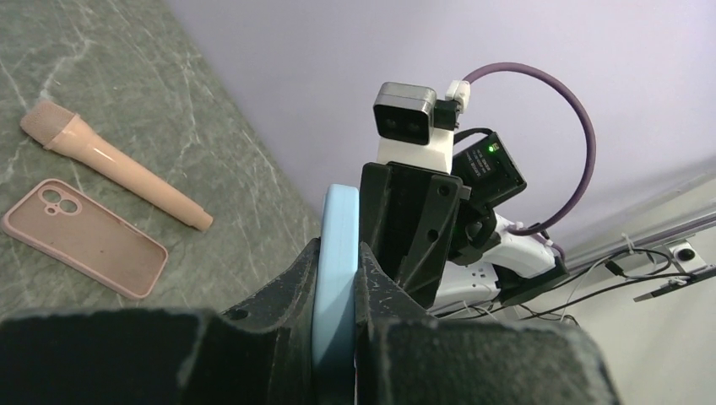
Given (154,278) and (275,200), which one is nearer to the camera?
(154,278)

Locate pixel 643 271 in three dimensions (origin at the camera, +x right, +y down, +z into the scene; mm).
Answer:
(564, 131, 708)

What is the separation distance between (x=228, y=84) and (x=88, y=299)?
1.846 ft

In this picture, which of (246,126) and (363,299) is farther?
(246,126)

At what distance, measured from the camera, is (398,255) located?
28.2cm

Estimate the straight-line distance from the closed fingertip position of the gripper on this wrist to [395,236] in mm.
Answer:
137

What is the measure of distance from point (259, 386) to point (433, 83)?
0.737m

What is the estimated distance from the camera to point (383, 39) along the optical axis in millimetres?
706

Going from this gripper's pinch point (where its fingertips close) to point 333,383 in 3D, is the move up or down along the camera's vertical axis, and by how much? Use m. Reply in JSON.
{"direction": "down", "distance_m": 0.029}

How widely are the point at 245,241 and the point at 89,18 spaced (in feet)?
1.339

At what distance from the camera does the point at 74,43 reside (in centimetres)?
49.9

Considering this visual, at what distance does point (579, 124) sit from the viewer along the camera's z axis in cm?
72.7

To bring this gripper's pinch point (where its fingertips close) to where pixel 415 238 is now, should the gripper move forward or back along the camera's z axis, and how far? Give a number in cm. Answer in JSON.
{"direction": "forward", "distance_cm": 10.0}

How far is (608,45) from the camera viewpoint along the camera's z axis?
66.5 centimetres

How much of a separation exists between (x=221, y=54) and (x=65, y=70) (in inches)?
13.98

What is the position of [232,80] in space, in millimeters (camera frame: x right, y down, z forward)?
(-272, -272, 794)

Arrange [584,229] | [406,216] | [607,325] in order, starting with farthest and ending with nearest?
[607,325], [584,229], [406,216]

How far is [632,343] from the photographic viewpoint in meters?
1.030

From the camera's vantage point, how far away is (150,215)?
18.64 inches

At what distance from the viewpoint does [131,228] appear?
0.436m

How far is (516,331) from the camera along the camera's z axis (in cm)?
3.4

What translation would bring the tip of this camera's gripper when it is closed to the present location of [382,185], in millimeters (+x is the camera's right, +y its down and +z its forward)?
(24, -32, 117)

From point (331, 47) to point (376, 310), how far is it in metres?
0.736

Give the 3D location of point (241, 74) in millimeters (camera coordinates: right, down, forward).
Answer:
(-251, -282, 786)

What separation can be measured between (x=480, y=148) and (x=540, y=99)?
1.586ft

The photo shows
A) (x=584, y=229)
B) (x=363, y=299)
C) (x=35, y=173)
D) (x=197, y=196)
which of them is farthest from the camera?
(x=584, y=229)

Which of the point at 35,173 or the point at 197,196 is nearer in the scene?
the point at 35,173
